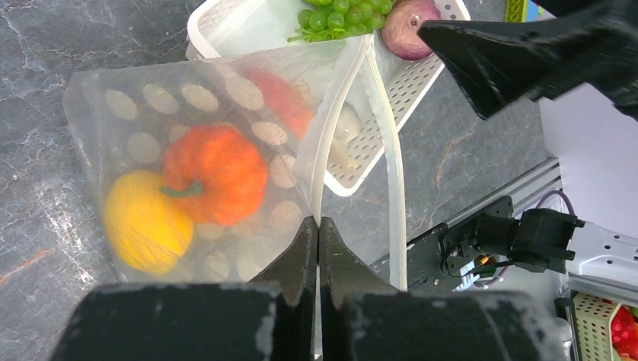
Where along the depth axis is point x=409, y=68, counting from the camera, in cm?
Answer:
43.2cm
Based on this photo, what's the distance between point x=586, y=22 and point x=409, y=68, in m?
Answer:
0.289m
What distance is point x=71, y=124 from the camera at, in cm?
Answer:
28.1cm
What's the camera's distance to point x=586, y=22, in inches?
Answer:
6.0in
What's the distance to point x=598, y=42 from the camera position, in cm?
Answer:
15.2cm
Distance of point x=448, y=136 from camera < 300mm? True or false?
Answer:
false
